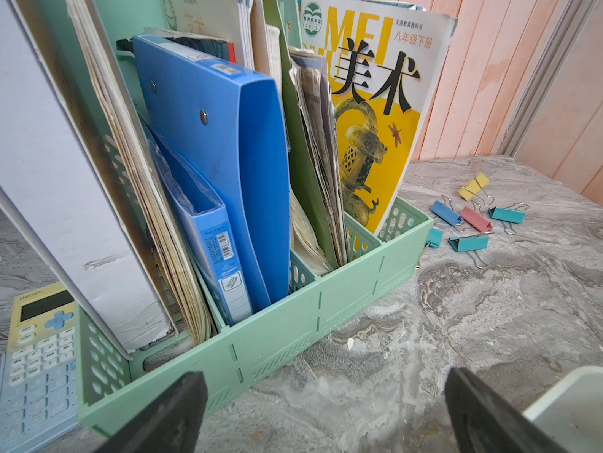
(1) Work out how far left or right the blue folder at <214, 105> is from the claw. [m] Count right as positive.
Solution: -0.058
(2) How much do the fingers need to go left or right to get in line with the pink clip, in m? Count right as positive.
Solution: +0.250
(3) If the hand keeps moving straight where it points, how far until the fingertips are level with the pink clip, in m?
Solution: 0.345
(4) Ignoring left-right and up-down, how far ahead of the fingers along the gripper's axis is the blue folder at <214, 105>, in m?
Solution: 0.085
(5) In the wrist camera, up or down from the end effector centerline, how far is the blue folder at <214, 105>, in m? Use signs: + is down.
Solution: -0.084
